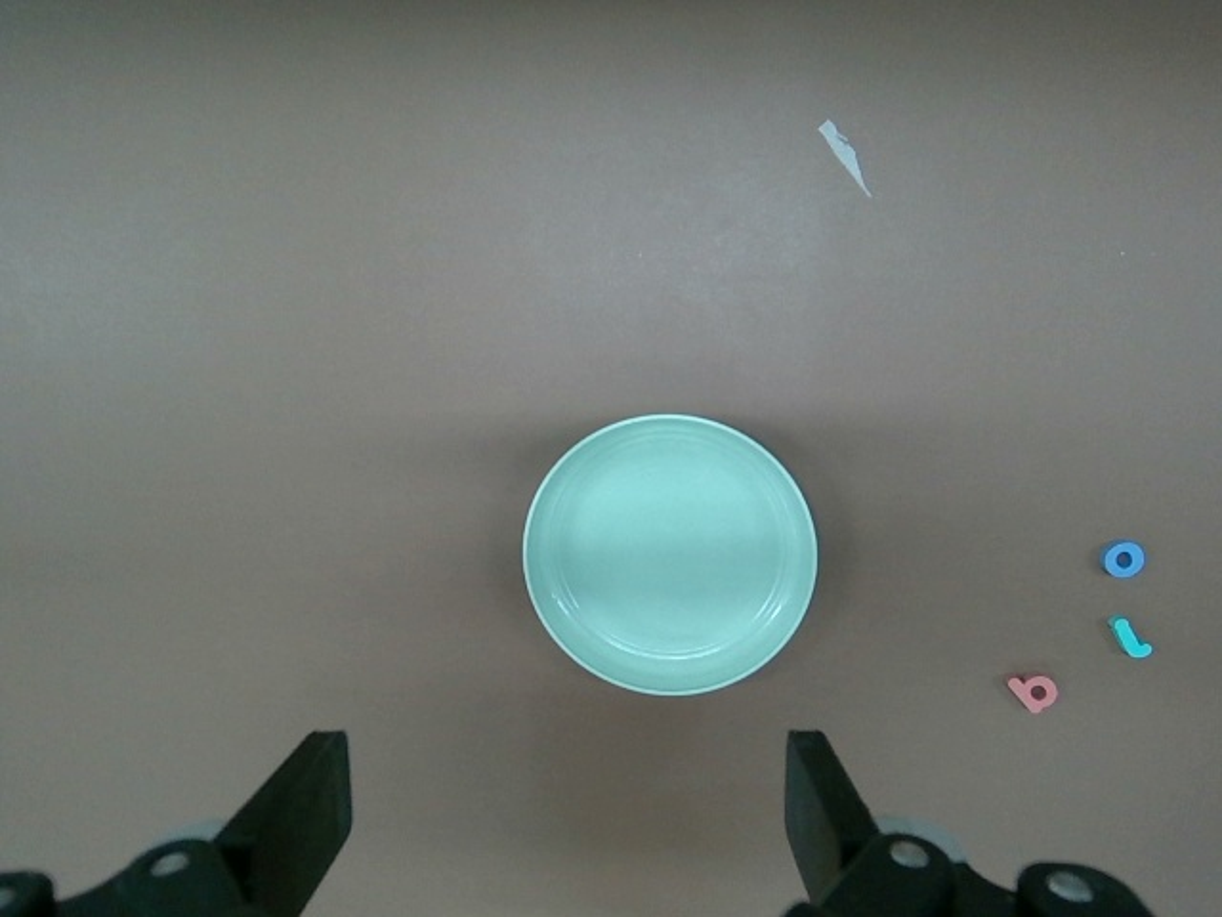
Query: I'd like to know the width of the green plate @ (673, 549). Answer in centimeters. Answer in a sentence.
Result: The real width of the green plate @ (673, 549) is roughly 19.6cm.
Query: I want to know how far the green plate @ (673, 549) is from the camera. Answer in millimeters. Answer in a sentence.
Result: The estimated depth of the green plate @ (673, 549) from the camera is 522mm.
